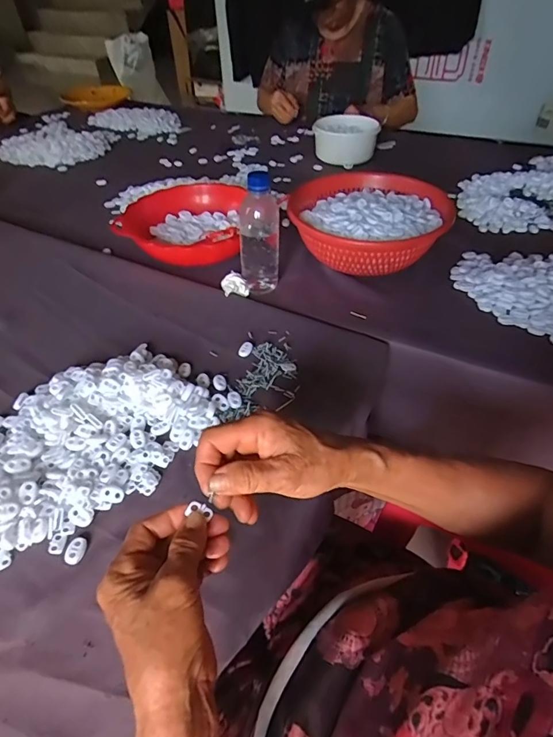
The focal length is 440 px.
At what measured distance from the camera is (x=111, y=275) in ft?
2.34

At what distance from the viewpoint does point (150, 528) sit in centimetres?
29.9

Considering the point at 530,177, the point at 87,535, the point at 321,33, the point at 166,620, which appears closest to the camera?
the point at 166,620

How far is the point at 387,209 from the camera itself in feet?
2.27

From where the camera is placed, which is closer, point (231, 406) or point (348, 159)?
point (231, 406)

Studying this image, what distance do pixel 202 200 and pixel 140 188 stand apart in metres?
0.25

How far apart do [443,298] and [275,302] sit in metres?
0.26

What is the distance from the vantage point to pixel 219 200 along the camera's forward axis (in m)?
0.83

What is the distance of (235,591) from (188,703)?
5.51 inches

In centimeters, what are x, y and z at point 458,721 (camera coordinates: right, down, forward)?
(9.4, 18.2, 22.7)

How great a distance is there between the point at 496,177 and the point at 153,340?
822 millimetres

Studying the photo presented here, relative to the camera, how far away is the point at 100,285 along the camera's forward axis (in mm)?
690

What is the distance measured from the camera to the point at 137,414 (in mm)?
491

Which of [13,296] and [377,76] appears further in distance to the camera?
[377,76]

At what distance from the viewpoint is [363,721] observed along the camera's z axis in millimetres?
269

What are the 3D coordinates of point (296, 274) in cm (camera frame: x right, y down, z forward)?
(3.3, -15.3, 71.8)

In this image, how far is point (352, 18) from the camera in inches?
47.90

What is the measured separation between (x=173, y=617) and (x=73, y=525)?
0.678ft

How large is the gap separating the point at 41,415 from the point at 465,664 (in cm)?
43.8

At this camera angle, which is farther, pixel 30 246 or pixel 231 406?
pixel 30 246

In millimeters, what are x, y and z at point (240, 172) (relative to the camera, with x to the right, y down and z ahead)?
(-88, -482, 1080)

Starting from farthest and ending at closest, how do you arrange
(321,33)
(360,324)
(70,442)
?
(321,33) > (360,324) > (70,442)

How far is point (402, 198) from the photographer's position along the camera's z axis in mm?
751
